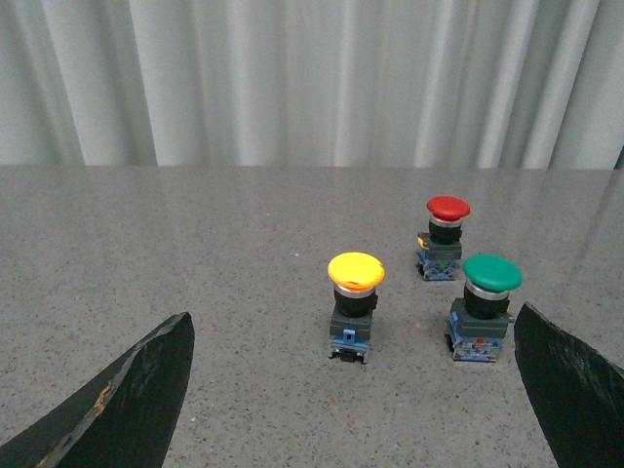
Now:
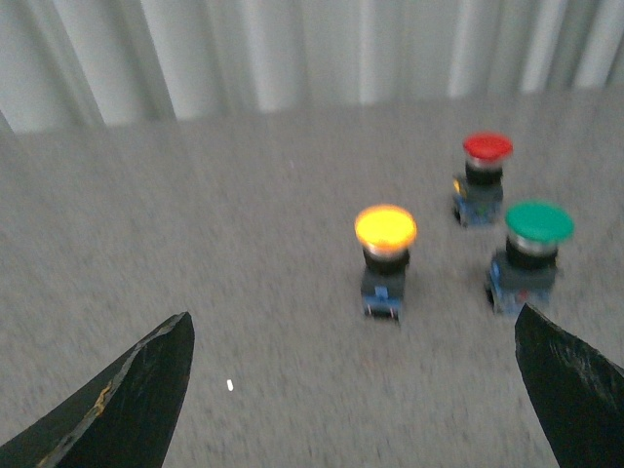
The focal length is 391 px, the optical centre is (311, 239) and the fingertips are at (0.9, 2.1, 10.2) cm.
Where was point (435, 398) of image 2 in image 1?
[397, 438]
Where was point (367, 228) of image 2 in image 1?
[339, 270]
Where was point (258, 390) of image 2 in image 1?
[223, 426]
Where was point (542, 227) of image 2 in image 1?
[496, 277]
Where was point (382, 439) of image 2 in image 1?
out of view
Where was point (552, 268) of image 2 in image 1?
[504, 319]
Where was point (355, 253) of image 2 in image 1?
[325, 298]
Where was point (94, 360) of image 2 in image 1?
[49, 392]
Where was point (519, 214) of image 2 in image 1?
[475, 265]
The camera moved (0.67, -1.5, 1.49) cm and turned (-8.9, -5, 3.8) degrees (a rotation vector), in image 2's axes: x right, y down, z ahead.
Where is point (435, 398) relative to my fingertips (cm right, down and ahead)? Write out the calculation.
In image 1: (397, 438)
Lens distortion: small
With the camera's turn undone = (397, 438) rotated by (8.9, 5, -3.8) degrees = (438, 363)
Disparity in y = 363 - 398 = -35 px
Pixels from centre = 363 - 239 = 124 px
Depth = (focal length · move down - pixels from centre · move ahead) / disparity = (391 · (-1.5) - 124 · 1.49) / (-35) = (-586.5 - 184.76) / (-35) = -771.26 / (-35) = 22.0 cm
Right of the camera = (x - centre x) · depth / focal length = (435 - 311) · 22.0 / 391 = 7.0 cm
Down from the camera = (y - centre y) · depth / focal length = (398 - 239) · 22.0 / 391 = 8.9 cm
Offset = (right, down, depth) - fingertips = (7.0, 8.9, 22.0) - (0.9, 2.1, 10.2) = (6.1, 6.8, 11.8) cm
Is that point where the fingertips would close? no
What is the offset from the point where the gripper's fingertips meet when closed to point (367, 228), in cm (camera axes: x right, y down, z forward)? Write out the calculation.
In image 1: (339, 270)
Lens distortion: small
With the camera's turn undone = (339, 270) rotated by (8.9, 5, -3.8) degrees = (374, 206)
Disparity in y = 206 - 228 = -22 px
Pixels from centre = 206 - 239 = -33 px
Depth = (focal length · move down - pixels from centre · move ahead) / disparity = (391 · (-1.5) - (-33) · 1.49) / (-22) = (-586.5 - (-49.17)) / (-22) = -537.33 / (-22) = 24.4 cm
Right of the camera = (x - centre x) · depth / focal length = (367 - 311) · 24.4 / 391 = 3.5 cm
Down from the camera = (y - centre y) · depth / focal length = (228 - 239) · 24.4 / 391 = -0.7 cm
Offset = (right, down, depth) - fingertips = (3.5, -0.7, 24.4) - (0.9, 2.1, 10.2) = (2.6, -2.8, 14.2) cm
Is that point where the fingertips would close? no
